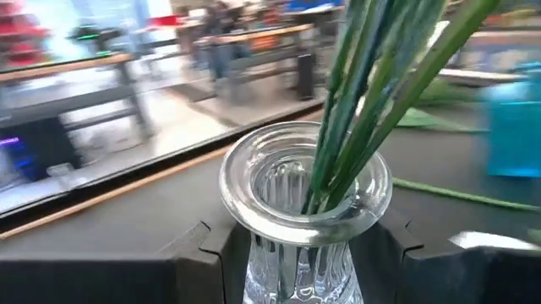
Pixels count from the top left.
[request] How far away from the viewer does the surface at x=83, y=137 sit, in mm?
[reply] 3029 millimetres
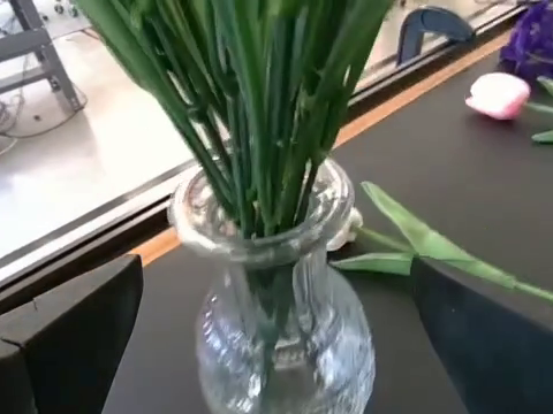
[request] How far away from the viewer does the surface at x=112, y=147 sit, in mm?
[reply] 2292 millimetres
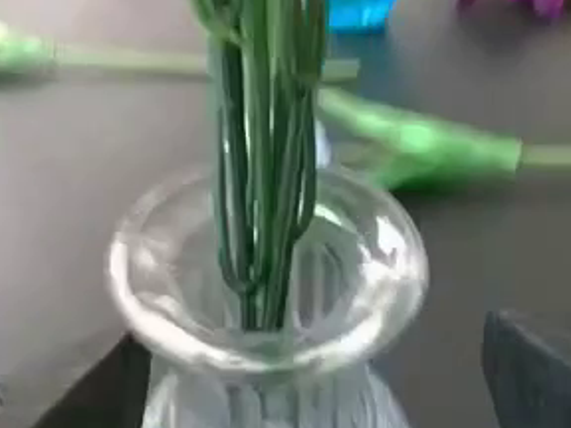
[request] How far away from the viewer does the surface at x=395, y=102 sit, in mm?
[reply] 373 millimetres
